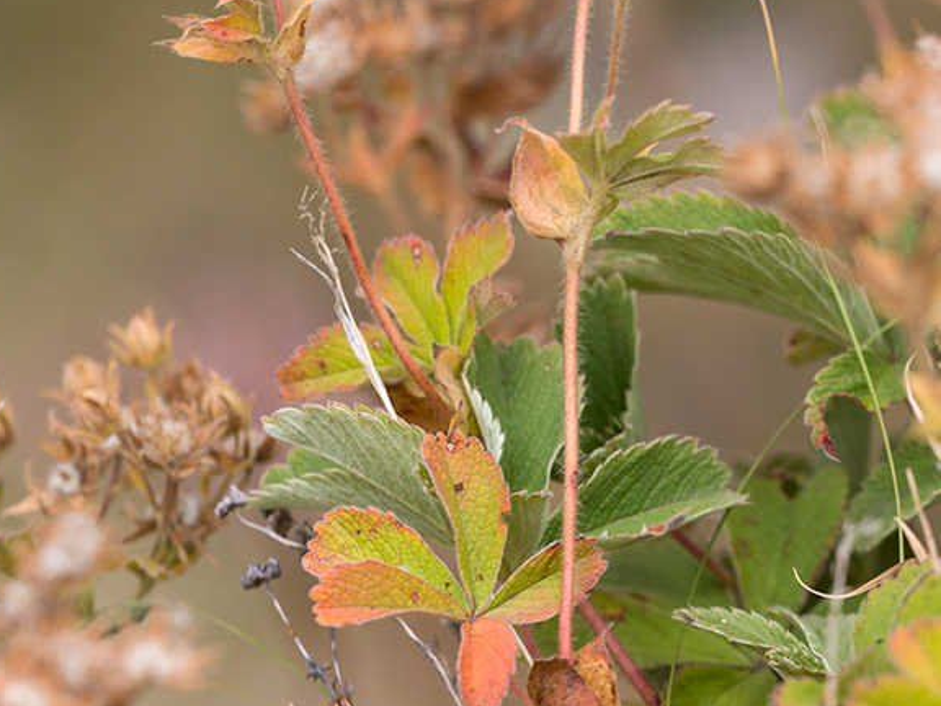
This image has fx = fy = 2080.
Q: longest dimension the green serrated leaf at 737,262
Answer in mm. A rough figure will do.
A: 49 mm
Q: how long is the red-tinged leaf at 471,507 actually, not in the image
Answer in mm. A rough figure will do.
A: 27 mm
